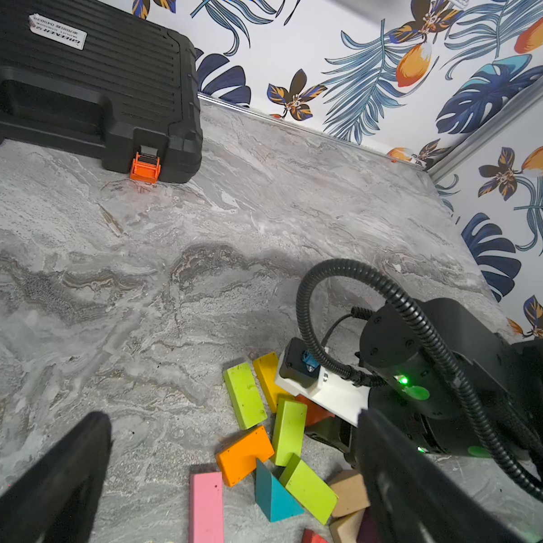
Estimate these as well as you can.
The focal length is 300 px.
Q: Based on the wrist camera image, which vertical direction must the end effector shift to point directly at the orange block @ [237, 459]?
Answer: Down
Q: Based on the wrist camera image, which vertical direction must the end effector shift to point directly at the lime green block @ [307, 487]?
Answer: Down
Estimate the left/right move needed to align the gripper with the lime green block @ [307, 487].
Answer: 75 mm right
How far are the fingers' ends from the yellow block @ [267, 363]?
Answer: Approx. 291 mm
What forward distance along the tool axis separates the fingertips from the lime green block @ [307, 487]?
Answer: Approx. 120 mm
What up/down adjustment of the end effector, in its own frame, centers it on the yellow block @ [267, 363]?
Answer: 190 mm down
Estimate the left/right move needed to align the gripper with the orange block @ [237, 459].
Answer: 2 mm right
